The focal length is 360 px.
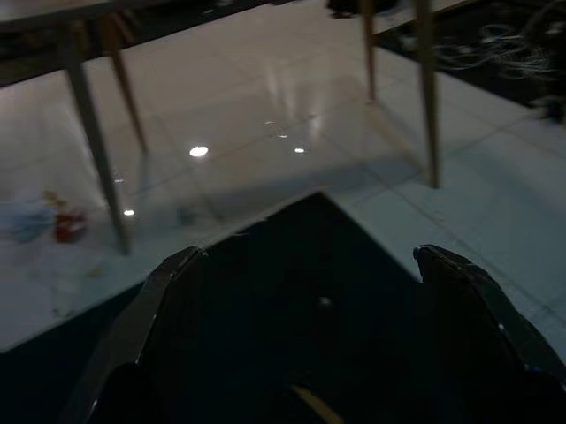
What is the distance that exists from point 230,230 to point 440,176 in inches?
26.47

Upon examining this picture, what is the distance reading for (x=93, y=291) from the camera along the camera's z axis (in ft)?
3.300

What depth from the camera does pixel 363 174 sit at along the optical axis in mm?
1220

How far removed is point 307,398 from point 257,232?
1.571 feet

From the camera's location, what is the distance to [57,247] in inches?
44.97

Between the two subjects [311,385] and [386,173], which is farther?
[386,173]

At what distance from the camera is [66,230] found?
46.42 inches

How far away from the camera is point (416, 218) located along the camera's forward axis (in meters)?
1.068

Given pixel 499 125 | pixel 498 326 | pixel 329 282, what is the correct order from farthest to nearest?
pixel 499 125 > pixel 329 282 > pixel 498 326

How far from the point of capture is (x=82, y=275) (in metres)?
1.051

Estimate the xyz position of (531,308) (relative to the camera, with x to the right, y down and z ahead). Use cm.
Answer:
(58.1, 23.0, 85.9)

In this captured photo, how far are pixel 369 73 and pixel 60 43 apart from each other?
3.506ft

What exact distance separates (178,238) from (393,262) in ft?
2.072

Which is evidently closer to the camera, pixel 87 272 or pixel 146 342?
pixel 146 342

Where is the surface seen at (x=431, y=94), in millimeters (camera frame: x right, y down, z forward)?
(390, -317, 977)

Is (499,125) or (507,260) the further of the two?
(499,125)

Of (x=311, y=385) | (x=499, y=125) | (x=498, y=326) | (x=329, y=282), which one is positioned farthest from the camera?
(x=499, y=125)

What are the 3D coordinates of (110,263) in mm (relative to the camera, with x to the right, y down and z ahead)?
(-519, 153, 1067)

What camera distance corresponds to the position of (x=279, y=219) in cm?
111.2

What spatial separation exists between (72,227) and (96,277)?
255 millimetres

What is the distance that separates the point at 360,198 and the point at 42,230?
1.055 m

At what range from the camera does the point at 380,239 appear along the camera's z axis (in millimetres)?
1025

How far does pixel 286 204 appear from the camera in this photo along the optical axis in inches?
45.51
